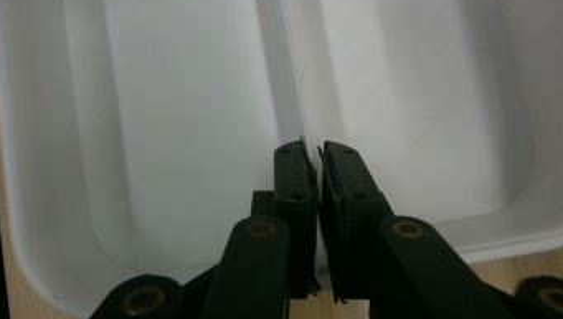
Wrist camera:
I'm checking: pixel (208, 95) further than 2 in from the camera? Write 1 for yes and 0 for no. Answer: 1
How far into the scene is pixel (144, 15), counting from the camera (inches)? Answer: 4.9 in.
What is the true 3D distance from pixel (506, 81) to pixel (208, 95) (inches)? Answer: 3.9 in.
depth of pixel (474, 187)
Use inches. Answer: 4.6 in.
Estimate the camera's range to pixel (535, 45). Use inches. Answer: 4.4 in.
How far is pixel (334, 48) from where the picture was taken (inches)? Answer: 4.8 in.
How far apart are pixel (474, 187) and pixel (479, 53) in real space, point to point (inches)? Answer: 1.8 in.
